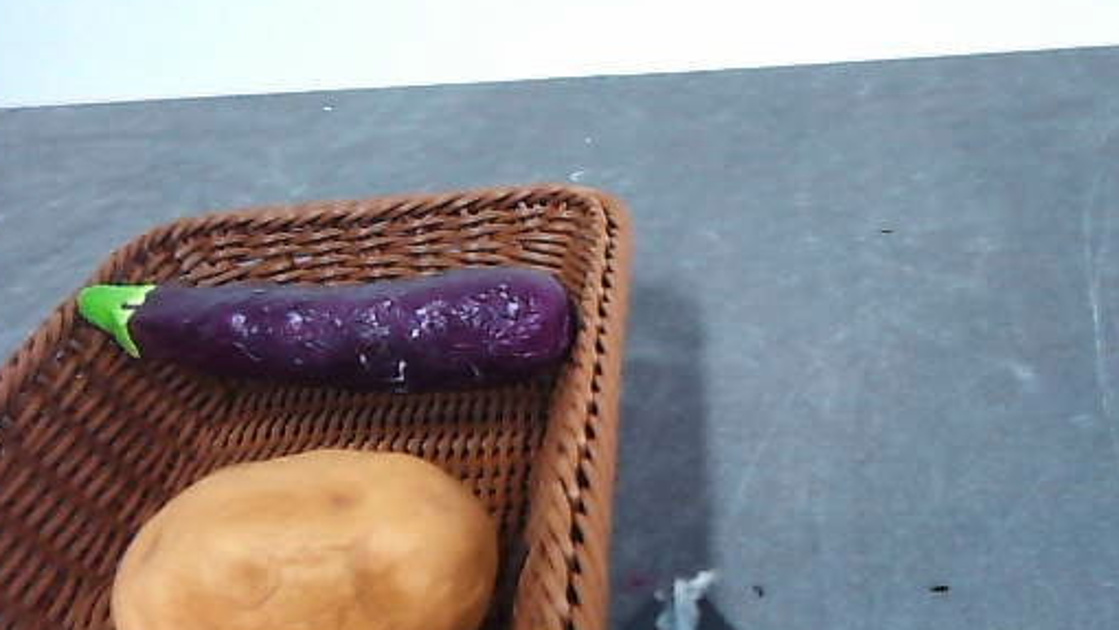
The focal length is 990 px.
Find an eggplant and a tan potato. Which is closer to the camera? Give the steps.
Eggplant: pixel (464, 328), depth ≈ 29.9 cm
Tan potato: pixel (343, 558), depth ≈ 22.3 cm
Depths: 22.3 < 29.9
Closer to the camera: tan potato
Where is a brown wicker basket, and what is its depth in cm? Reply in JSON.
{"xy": [88, 437], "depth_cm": 31.1}
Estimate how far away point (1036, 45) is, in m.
0.664
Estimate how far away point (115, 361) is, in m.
0.330
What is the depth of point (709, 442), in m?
0.354
